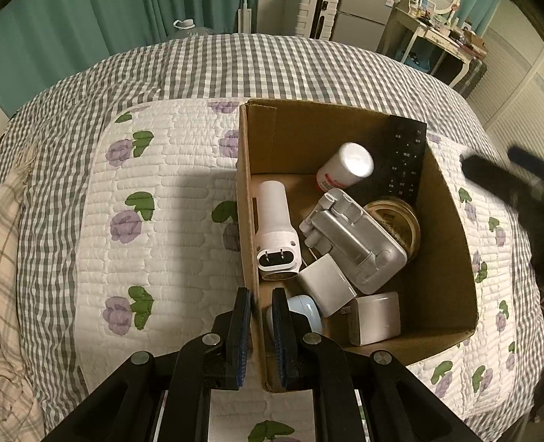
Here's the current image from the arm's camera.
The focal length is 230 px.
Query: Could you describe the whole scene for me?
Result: An open brown cardboard box holding a jumble of small items sits on a white quilted cloth with purple flowers and green leaves. Beneath that is a grey and white checked cover, with green curtains and some furniture in the background. Dark gripper fingers reach in from the bottom of the view.
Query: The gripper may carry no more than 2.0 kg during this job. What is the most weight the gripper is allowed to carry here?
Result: The gripper may carry at most 2.0 kg.
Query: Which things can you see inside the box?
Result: The box holds a white bottle-shaped item, a small white container, a clear grey case with a latch, a roll of tape, a long black item with holes or buttons, and a few pale rounded objects.
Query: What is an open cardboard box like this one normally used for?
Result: Storing or carrying things
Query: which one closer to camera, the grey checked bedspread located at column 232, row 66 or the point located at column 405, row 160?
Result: Should be the point located at column 405, row 160.
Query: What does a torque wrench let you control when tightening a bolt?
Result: How much turning force is applied
